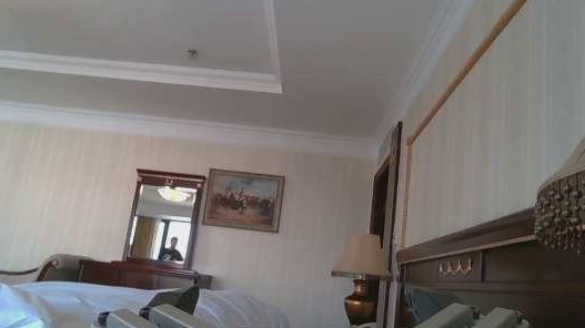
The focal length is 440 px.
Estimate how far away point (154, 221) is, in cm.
449.0
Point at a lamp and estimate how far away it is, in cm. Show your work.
Location: (362, 263)
Opposite edges: (349, 240), (375, 311)
Size in the image = √((375 − 349)² + (311 − 240)²) = 76 px
Real size ≈ 52.4 cm
Distance from the camera = focal length × real size ÷ size in the image = 440 × 52.4 ÷ 76 = 303.4 cm
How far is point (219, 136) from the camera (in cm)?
468.2
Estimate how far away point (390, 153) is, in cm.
367.6
